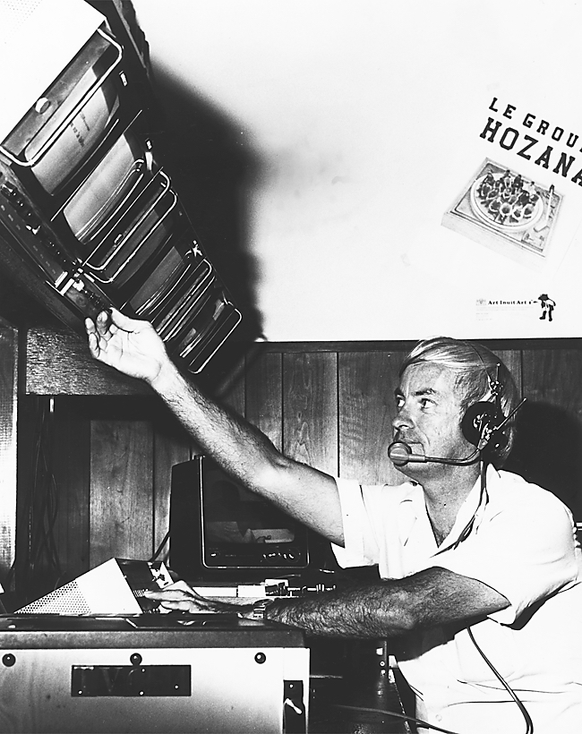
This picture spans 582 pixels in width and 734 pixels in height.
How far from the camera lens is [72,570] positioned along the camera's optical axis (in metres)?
2.40

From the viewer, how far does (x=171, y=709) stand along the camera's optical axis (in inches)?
41.8

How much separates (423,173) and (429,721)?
1.56 metres

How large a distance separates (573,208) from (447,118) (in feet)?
1.60

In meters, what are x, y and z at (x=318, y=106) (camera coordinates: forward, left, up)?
(2.47, -0.08, 0.77)

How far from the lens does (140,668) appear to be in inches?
42.3

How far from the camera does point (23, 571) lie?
1999 millimetres

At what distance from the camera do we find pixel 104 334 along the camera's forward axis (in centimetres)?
162

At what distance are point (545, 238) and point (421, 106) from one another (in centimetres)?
57

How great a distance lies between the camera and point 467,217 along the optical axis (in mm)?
2584

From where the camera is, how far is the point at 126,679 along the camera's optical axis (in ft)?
3.51

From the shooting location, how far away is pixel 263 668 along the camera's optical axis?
1073mm

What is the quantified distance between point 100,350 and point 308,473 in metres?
0.59

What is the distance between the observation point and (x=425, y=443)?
184 centimetres

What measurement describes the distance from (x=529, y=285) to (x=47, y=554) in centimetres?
163

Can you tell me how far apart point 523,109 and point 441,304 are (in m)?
0.63

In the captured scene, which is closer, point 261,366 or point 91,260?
point 91,260

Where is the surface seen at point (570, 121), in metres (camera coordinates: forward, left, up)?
(2.51, -0.84, 0.74)

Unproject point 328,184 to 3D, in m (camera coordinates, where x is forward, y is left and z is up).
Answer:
(2.57, -0.11, 0.56)

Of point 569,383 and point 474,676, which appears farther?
point 569,383

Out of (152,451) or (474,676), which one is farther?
(152,451)
